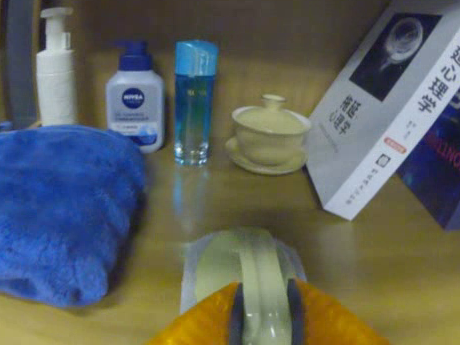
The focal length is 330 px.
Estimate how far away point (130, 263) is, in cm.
20.0
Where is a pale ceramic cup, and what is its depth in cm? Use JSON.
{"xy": [272, 129], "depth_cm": 29.8}
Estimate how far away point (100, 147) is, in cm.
22.5
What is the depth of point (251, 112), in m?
0.319
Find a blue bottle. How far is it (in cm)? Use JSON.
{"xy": [196, 51], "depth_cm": 27.2}
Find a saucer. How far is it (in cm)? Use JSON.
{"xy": [245, 164], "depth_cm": 32.1}
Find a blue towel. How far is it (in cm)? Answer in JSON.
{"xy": [14, 216], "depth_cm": 13.6}
